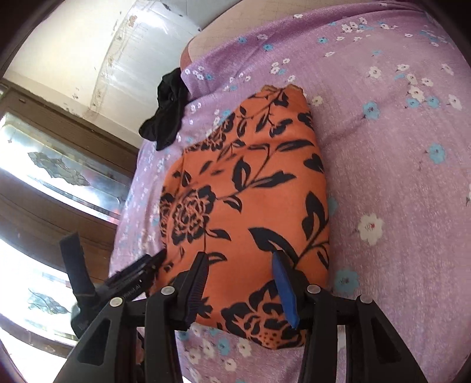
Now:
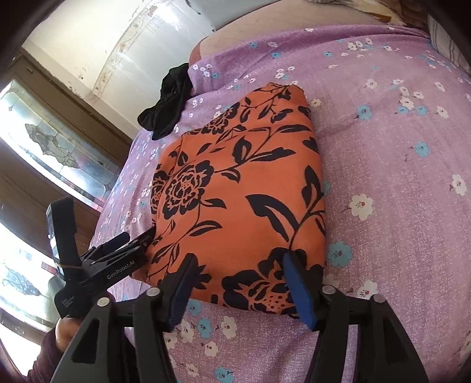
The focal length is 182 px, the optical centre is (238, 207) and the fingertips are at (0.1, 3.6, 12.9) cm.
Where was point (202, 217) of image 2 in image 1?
[208, 248]
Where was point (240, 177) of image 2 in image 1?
[242, 206]
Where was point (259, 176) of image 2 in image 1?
[260, 206]
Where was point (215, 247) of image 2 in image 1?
[222, 279]
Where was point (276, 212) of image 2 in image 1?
[277, 247]
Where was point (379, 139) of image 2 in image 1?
[389, 143]
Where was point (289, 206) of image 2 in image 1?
[290, 240]
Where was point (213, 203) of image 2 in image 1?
[218, 234]
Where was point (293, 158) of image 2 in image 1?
[293, 183]
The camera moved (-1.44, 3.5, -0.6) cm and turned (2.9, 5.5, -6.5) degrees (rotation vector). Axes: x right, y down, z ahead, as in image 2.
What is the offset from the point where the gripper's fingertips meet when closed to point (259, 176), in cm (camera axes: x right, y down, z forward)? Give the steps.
Same point in image 1: (260, 206)
Lens distortion: small
With the camera's turn undone = (260, 206) rotated by (-2.9, -5.5, 6.5) degrees = (242, 217)
Disparity in y = 217 - 176 = 41 px
Pixels from centre = 217 - 207 = 10 px
Depth = (focal length * move down - pixels from centre * move ahead) / disparity = (182 * 3.5 - 10 * (-0.6)) / 41 = (637 - (-6)) / 41 = 643 / 41 = 15.7 cm
Right of the camera = (x - centre x) * depth / focal length = (259 - 238) * 15.7 / 182 = 1.8 cm
Down from the camera = (y - centre y) * depth / focal length = (176 - 207) * 15.7 / 182 = -2.7 cm
From the fingertips = (right, down, depth) - fingertips = (1.8, -2.7, 15.7) - (0.1, 3.6, 12.9) = (1.7, -6.3, 2.8) cm
If I closed now, would that point be between the fingertips? no
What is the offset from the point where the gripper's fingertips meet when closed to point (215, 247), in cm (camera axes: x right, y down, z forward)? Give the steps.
Same point in image 1: (222, 279)
Lens distortion: too large to triangulate
Estimated depth ~ 13.2 cm
Right of the camera = (x - centre x) * depth / focal length = (215 - 238) * 13.2 / 182 = -1.7 cm
Down from the camera = (y - centre y) * depth / focal length = (247 - 207) * 13.2 / 182 = 2.9 cm
From the fingertips = (right, down, depth) - fingertips = (-1.7, 2.9, 13.2) - (0.1, 3.6, 12.9) = (-1.8, -0.7, 0.3) cm
If I closed now, would that point be between the fingertips? yes
